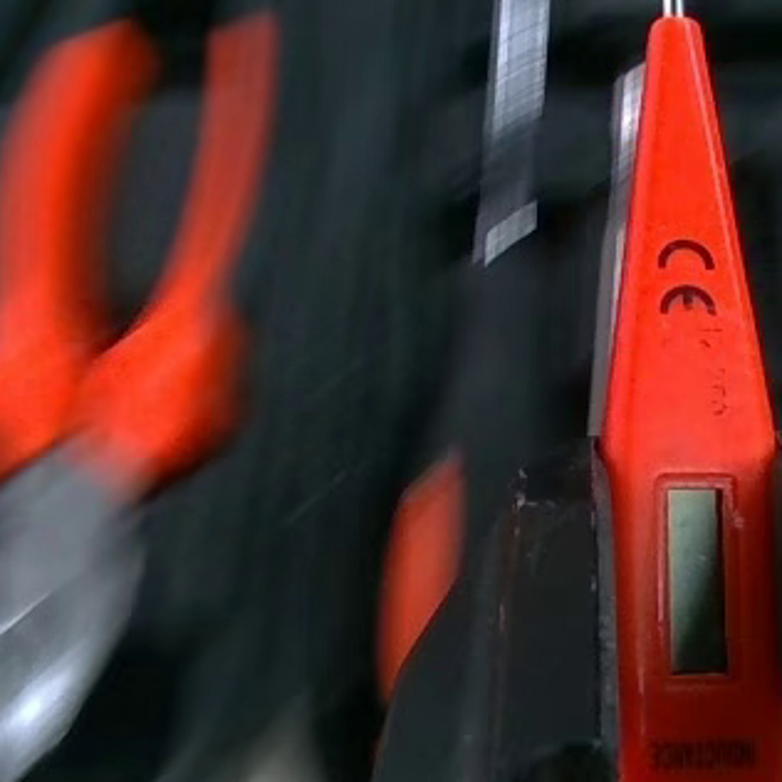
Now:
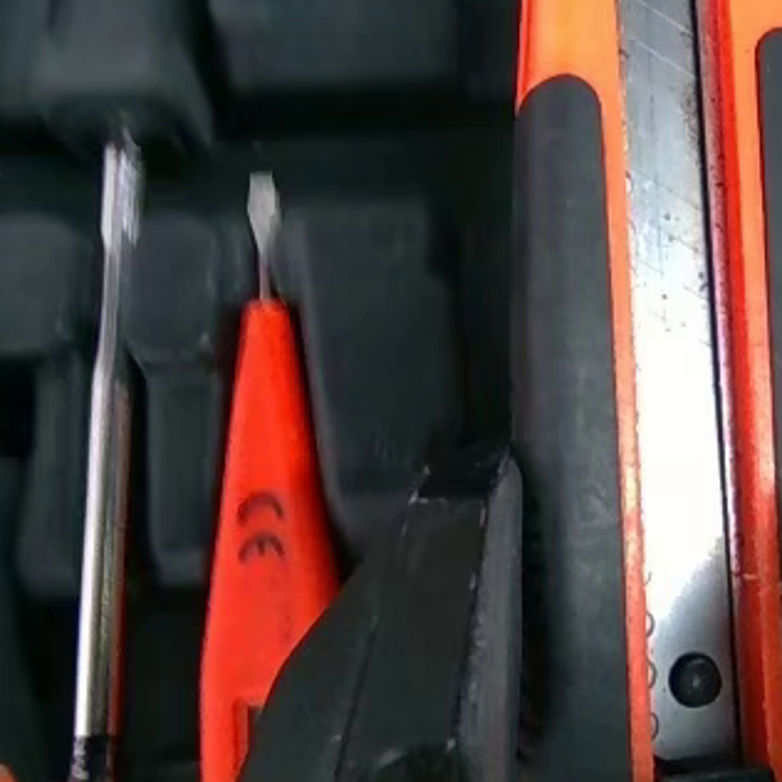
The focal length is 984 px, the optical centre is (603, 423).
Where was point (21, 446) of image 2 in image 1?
[548, 269]
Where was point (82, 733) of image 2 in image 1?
hidden
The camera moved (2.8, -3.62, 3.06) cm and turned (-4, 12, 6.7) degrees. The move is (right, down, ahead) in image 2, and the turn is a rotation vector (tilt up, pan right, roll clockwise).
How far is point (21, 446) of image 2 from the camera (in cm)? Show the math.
Match in image 1: (548, 269)
Lens distortion: small
With the camera's turn undone = (548, 269) rotated by (4, -12, -6.7) degrees = (311, 211)
Disparity in x = 311 - 21 = 290 px
Pixels from centre = 311 - 603 = -292 px
Depth = (focal length * move right - pixels from centre * move ahead) / disparity = (984 * 2.8 - (-292) * 3.06) / 290 = (2755.2 - (-893.52)) / 290 = 3648.72 / 290 = 12.6 cm
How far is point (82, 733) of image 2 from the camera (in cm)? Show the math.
Match in image 1: hidden, so can't triangulate
Estimated depth ≈ 11.1 cm
